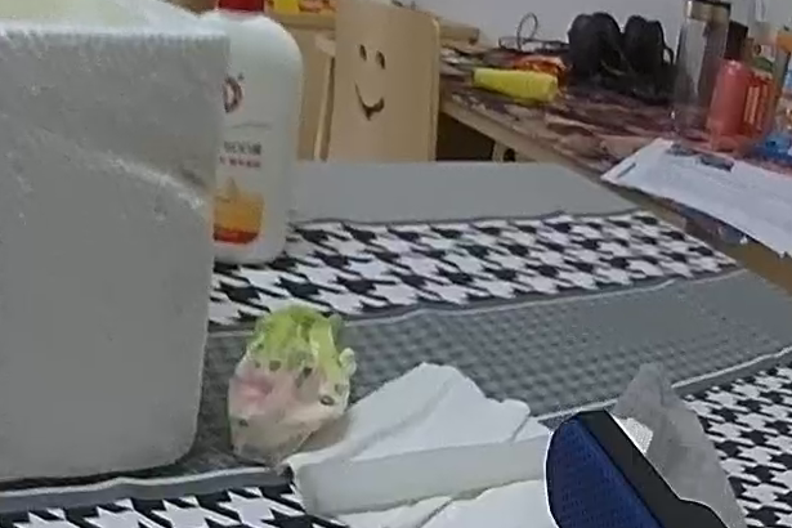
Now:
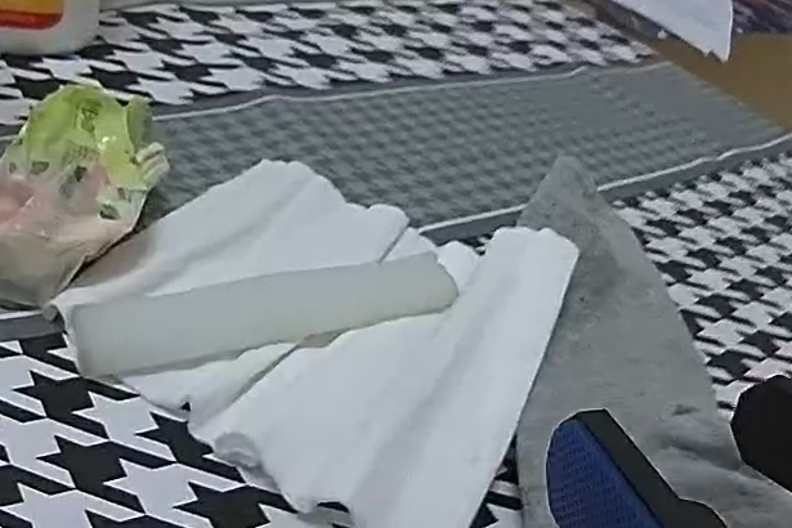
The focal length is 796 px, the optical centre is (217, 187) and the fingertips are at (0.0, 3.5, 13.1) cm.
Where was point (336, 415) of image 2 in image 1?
out of view
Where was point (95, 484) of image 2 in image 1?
out of view
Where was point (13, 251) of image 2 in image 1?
[260, 425]
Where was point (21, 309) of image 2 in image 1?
[259, 466]
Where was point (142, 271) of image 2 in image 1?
[346, 442]
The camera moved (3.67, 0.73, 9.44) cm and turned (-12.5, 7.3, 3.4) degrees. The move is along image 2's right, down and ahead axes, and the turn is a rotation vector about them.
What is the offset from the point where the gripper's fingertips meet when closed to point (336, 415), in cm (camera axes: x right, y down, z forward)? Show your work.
Same point in image 1: out of view, so can't triangulate
Depth by eye ≈ 18.3 cm
Right of the camera ≈ 2.8 cm
Down from the camera ≈ 5.4 cm
From the fingertips = (right, down, depth) - fingertips = (2.8, 5.4, 18.3) - (0.0, 3.5, 13.1) = (2.8, 1.9, 5.2) cm
Would the fingertips close on that exact spot? no
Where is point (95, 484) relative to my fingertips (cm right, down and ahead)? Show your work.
Same point in image 1: out of view, so can't triangulate
Depth by eye ≈ 17.0 cm
Right of the camera ≈ -2.7 cm
Down from the camera ≈ 6.7 cm
From the fingertips = (right, down, depth) - fingertips = (-2.7, 6.7, 17.0) - (0.0, 3.5, 13.1) = (-2.7, 3.2, 3.9) cm
Would the fingertips close on that exact spot? no
